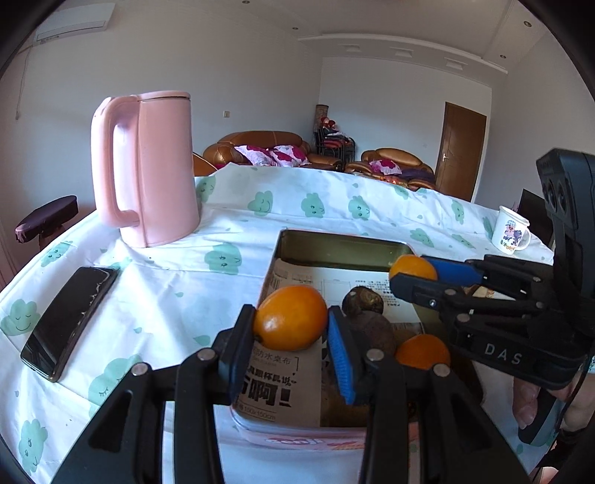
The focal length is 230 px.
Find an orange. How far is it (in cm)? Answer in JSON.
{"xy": [290, 319], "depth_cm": 10.4}
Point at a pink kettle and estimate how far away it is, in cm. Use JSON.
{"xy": [141, 135], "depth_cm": 20.8}
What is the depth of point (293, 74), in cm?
309.7
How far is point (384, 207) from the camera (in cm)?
43.8
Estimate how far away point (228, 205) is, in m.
0.397
